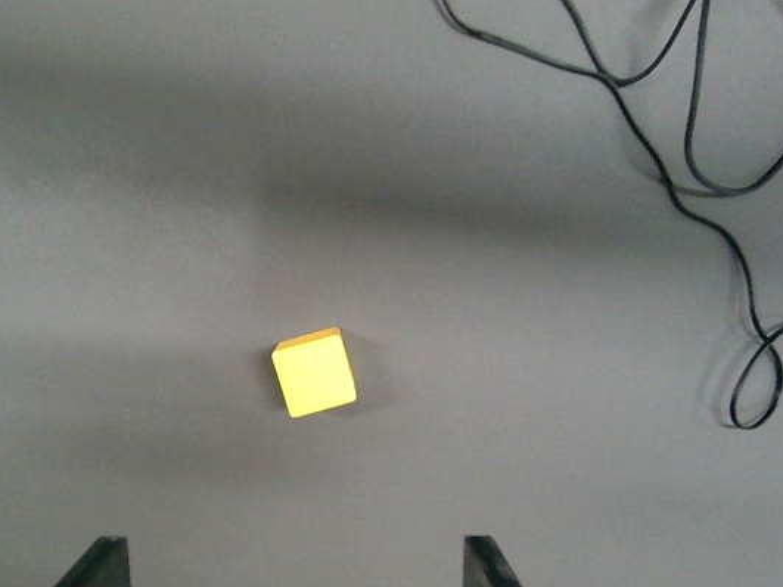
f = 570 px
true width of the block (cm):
5.0
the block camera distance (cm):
40.4
